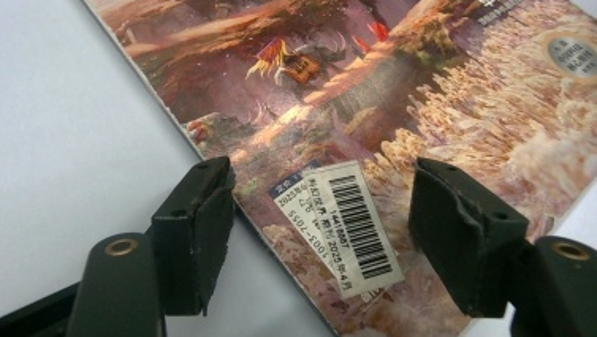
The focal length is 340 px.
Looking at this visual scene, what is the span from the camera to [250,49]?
0.450ft

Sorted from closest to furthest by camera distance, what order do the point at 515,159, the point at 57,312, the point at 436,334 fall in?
1. the point at 57,312
2. the point at 436,334
3. the point at 515,159

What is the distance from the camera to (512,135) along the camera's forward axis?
0.133m

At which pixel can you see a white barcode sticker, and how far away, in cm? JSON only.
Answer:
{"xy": [342, 228], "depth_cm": 11.1}

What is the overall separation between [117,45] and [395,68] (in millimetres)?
112

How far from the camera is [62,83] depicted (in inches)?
4.84

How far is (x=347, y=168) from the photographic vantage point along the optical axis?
12.0 centimetres

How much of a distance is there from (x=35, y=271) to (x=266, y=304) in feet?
0.215

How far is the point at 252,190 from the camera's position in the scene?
11.3 centimetres

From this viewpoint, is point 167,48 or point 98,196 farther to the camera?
point 167,48

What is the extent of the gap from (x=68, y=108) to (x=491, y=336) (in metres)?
0.151

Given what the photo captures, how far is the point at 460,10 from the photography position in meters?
0.164

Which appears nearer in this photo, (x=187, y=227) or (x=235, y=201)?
(x=187, y=227)

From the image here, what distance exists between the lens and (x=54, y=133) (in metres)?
0.113

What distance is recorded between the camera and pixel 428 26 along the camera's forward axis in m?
0.155

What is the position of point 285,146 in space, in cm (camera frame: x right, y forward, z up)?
(-0.5, 12.1, 0.8)

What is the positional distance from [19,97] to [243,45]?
8.3cm

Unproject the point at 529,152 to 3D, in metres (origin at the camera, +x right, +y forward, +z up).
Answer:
(0.087, 0.131, 0.006)
